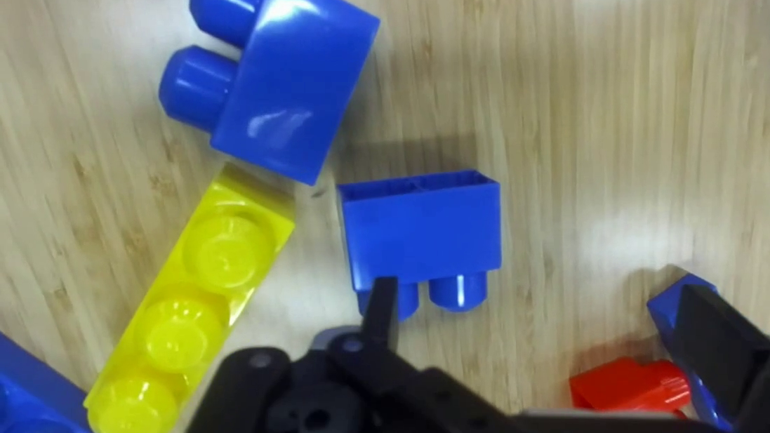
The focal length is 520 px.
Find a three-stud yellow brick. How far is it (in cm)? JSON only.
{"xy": [184, 331], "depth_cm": 16.6}
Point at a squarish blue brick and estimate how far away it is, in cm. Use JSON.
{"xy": [424, 227], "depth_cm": 19.7}
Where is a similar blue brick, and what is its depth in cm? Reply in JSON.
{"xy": [293, 85], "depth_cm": 17.4}
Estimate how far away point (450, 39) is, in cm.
21.4
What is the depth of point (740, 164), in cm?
27.3
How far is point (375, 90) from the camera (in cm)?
21.2
